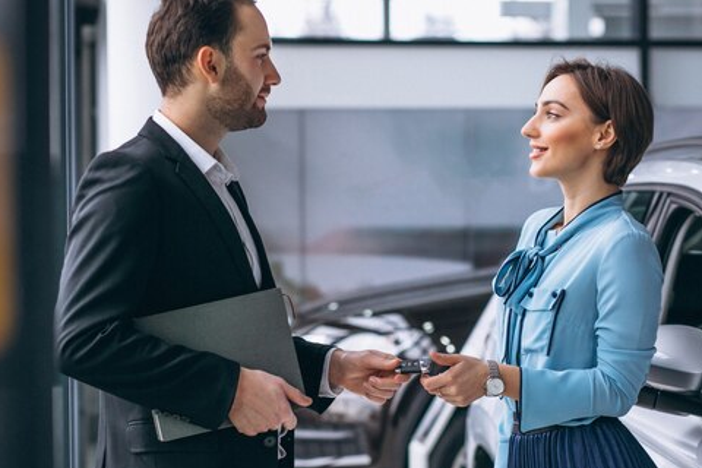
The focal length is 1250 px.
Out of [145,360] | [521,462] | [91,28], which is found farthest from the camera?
[91,28]

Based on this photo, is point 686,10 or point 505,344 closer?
point 505,344

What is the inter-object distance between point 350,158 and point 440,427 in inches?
125

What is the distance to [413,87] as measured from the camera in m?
7.68

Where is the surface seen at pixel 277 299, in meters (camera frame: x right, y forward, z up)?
(-0.12, 2.05, -0.11)

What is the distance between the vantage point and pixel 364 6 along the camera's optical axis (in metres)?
7.62

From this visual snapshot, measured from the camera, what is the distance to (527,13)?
7.72 m

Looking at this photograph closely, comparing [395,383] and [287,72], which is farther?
[287,72]

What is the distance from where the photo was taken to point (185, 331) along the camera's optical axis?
6.39 feet

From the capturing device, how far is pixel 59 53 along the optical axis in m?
3.12

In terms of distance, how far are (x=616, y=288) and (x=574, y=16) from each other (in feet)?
19.5

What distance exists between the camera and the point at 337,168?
25.1 ft

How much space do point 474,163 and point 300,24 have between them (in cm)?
136

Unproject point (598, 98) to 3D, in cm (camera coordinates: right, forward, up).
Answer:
(44, 222, 24)

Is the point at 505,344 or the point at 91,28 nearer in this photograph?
the point at 505,344

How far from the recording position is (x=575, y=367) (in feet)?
6.97

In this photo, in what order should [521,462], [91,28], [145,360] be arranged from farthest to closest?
[91,28], [521,462], [145,360]

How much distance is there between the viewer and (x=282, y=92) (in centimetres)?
756

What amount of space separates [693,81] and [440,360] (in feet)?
20.6

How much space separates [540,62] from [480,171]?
77 centimetres

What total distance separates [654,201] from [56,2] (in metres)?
1.70

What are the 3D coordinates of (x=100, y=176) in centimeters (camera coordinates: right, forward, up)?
(-39, 195, 9)

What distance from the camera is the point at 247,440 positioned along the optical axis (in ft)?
6.67
